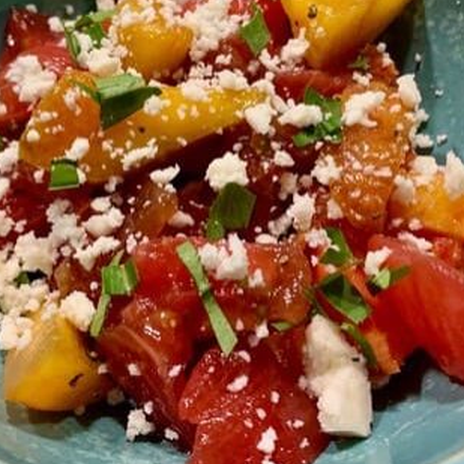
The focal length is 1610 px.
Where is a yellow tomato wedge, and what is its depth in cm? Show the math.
Location: (126, 132)
Endpoints: (21, 141), (262, 99)
Size in pixels = √((262 − 21)² + (141 − 99)²) = 245 px
True size ≈ 4.8 cm
Distance from the camera = focal length × true size ÷ size in pixels = 1610 × 4.8 ÷ 245 = 31.5 cm
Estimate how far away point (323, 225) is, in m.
0.311
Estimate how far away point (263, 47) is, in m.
0.334
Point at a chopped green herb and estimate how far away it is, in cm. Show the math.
Location: (207, 298)
Endpoints: (183, 242), (232, 350)
Size in pixels = √((232 − 183)² + (350 − 242)²) = 119 px
True size ≈ 2.2 cm
Distance from the camera = focal length × true size ÷ size in pixels = 1610 × 2.2 ÷ 119 = 29.8 cm
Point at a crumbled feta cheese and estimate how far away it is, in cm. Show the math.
Location: (337, 380)
Endpoints: (316, 316), (356, 436)
Size in pixels = √((356 − 316)² + (436 − 316)²) = 126 px
True size ≈ 2.3 cm
Distance from the camera = focal length × true size ÷ size in pixels = 1610 × 2.3 ÷ 126 = 29.4 cm
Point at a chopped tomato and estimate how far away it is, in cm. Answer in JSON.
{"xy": [457, 319], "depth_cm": 29.1}
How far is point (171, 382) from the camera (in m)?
0.293
